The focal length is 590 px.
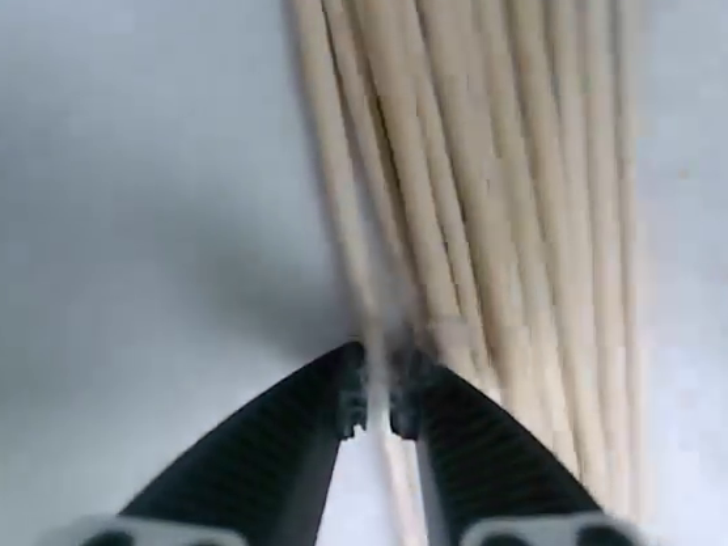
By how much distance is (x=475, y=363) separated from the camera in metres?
0.13

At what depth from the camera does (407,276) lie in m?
0.13

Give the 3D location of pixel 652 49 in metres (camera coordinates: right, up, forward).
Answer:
(0.062, 0.048, 0.123)

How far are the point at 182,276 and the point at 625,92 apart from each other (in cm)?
10.3

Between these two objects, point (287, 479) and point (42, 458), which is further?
point (42, 458)

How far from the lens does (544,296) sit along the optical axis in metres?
0.13

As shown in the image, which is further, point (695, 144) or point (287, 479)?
point (695, 144)

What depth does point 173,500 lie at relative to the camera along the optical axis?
88 millimetres

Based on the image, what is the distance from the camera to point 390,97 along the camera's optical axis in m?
0.11

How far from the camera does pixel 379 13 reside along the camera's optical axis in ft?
0.36

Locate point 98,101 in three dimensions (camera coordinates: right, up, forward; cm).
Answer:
(-5.2, 3.4, 11.8)

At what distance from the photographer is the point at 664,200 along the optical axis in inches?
5.26

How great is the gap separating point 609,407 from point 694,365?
0.03 metres

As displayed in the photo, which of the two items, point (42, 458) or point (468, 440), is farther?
point (42, 458)

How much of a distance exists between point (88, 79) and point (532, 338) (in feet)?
0.35

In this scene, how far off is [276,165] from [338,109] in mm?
18

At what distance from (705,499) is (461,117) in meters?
0.13

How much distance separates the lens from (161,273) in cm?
12.8

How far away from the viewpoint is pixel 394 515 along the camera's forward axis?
145 mm

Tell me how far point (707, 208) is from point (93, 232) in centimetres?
13.6

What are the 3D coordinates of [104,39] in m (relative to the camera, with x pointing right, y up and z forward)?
(-0.050, 0.045, 0.116)
